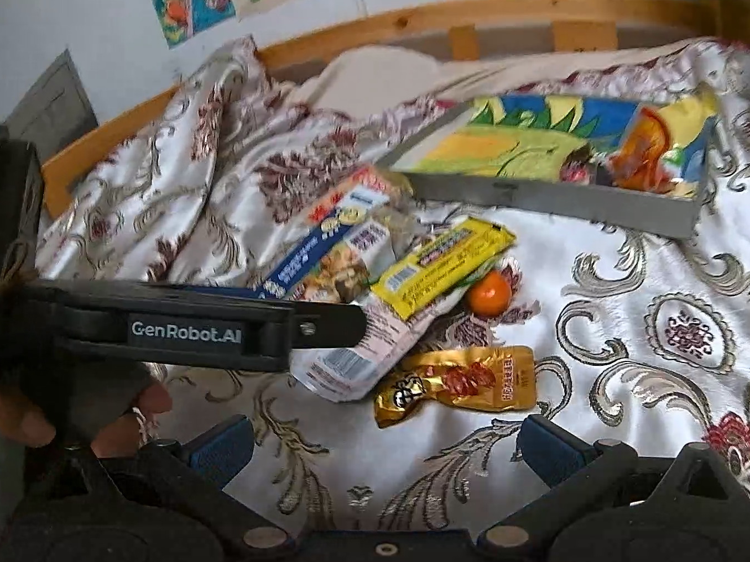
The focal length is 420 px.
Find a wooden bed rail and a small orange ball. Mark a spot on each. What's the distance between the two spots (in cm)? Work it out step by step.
Wooden bed rail: at (583, 21), depth ≈ 51.5 cm
Small orange ball: at (488, 295), depth ≈ 28.6 cm
Difference in the image plane ≈ 56.4 cm
Depth difference = 51.5 - 28.6 = 22.9 cm
Straight-line distance = sqrt(difference in the image plane^2 + depth difference^2) = sqrt(56.4^2 + 22.9^2) = 60.9 cm
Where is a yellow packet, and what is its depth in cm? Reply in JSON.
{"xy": [436, 268], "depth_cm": 30.2}
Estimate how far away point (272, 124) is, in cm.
60.4
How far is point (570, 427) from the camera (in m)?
0.19
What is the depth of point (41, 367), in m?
0.11
